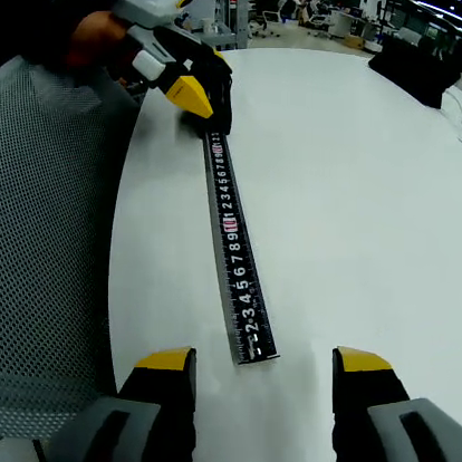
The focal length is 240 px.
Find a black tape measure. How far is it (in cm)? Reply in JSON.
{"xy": [243, 305], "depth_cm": 15.4}
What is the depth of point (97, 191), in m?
0.22
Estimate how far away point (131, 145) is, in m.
0.26
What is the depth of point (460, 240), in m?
0.20
